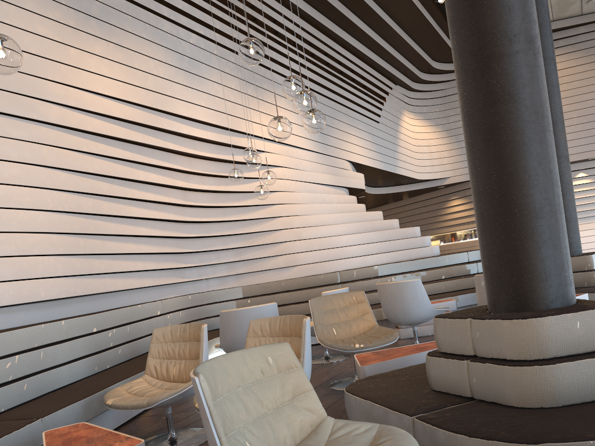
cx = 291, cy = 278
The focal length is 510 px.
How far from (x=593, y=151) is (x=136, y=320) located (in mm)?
12409

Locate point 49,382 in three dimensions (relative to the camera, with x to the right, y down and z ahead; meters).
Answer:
(-1.85, 0.80, 3.90)

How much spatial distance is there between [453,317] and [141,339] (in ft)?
12.6

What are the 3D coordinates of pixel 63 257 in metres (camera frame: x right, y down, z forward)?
(-1.90, -0.17, 4.28)

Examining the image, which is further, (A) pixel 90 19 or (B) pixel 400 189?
(B) pixel 400 189

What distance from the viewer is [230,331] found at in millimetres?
4695

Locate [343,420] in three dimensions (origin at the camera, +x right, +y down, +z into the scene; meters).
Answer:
(0.20, 0.56, 2.01)

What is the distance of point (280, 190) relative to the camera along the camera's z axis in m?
7.30

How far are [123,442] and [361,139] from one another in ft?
29.1

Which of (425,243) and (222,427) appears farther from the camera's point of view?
(425,243)

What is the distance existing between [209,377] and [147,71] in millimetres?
4397

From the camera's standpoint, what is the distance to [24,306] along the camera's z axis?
4.00 metres

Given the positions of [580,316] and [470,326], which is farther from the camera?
[470,326]

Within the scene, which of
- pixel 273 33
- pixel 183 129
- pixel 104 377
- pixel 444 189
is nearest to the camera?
pixel 104 377

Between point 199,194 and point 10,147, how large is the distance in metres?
2.64

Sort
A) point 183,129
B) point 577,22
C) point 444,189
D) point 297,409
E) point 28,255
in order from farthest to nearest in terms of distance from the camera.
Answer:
point 444,189 → point 577,22 → point 183,129 → point 28,255 → point 297,409

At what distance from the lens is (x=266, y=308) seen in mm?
4724

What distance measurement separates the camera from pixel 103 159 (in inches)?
188

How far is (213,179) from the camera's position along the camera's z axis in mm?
6448

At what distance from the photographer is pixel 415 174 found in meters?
13.3

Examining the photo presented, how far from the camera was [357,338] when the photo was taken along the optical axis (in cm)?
448

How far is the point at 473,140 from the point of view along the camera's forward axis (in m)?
2.33

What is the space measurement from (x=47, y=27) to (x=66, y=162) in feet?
3.69
